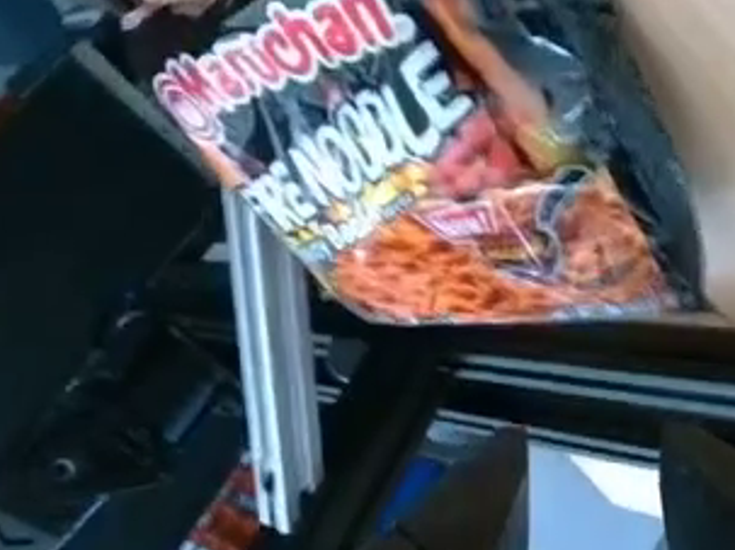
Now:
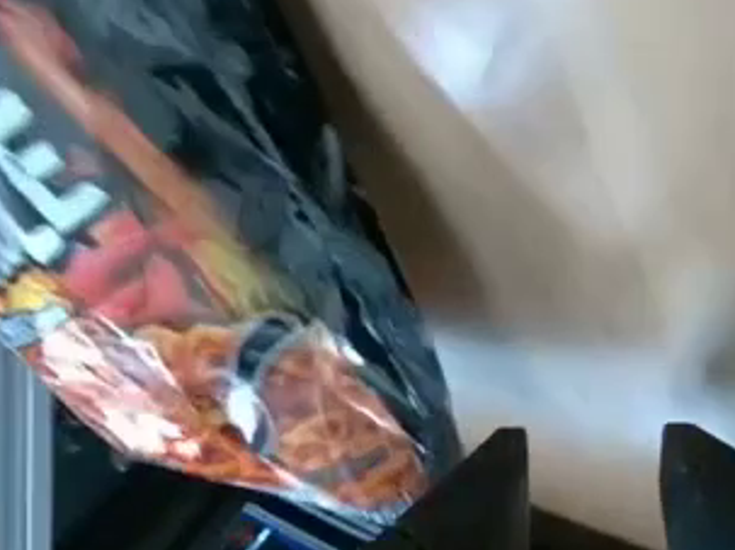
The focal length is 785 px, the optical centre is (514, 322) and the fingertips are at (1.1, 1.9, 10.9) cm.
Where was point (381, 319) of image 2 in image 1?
[644, 161]
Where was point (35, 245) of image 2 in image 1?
[420, 144]
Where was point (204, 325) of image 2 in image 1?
[527, 181]
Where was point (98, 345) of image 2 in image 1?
[427, 220]
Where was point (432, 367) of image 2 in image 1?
[679, 195]
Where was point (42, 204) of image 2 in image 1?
[433, 113]
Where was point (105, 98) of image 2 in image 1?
[489, 32]
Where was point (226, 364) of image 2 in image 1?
[535, 209]
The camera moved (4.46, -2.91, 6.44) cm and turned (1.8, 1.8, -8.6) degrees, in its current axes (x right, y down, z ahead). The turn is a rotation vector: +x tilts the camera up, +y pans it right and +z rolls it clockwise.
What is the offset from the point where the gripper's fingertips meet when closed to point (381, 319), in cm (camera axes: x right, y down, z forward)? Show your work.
Match in image 1: (644, 161)
Lens distortion: small
Corrected for the turn = (644, 161) rotated by (-1.8, -1.8, 8.6) degrees = (639, 206)
Shift in x = 639 - 381 = 258 px
Pixels from centre = 639 - 514 = 125 px
Depth = (focal length · move right - pixels from centre · move ahead) / shift = (785 · 4.46 - 125 · 6.44) / 258 = (3501.1 - 805) / 258 = 2696.1 / 258 = 10.4 cm
Right of the camera = (x - centre x) · depth / focal length = (381 - 514) · 10.4 / 785 = -1.8 cm
Down from the camera = (y - centre y) · depth / focal length = (319 - 322) · 10.4 / 785 = 0.0 cm
Offset = (right, down, depth) - fingertips = (-1.8, 0.0, 10.4) - (1.1, 1.9, 10.9) = (-2.9, -1.9, -0.5) cm
Would closing now pinch that exact spot? no
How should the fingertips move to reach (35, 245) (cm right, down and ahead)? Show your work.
Match in image 1: (420, 144)
Lens distortion: small
Corrected for the turn = (420, 144) rotated by (-1.8, -1.8, 8.6) degrees = (422, 155)
Shift in x = 422 - 35 = 387 px
Pixels from centre = 422 - 514 = -92 px
Depth = (focal length · move right - pixels from centre · move ahead) / shift = (785 · 4.46 - (-92) · 6.44) / 387 = (3501.1 - (-592.48)) / 387 = 4093.58 / 387 = 10.6 cm
Right of the camera = (x - centre x) · depth / focal length = (35 - 514) · 10.6 / 785 = -6.5 cm
Down from the camera = (y - centre y) · depth / focal length = (245 - 322) · 10.6 / 785 = -1.0 cm
Offset = (right, down, depth) - fingertips = (-6.5, -1.0, 10.6) - (1.1, 1.9, 10.9) = (-7.6, -2.9, -0.3) cm
Would closing now pinch that exact spot? no
